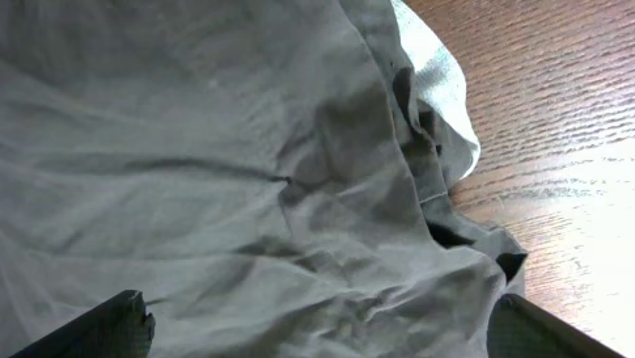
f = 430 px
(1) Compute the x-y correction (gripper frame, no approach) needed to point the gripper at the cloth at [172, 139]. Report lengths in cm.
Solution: Left by 6.5 cm / up by 0.1 cm
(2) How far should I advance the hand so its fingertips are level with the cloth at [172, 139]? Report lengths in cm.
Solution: 10.2 cm
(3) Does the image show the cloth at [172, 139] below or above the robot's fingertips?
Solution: Above
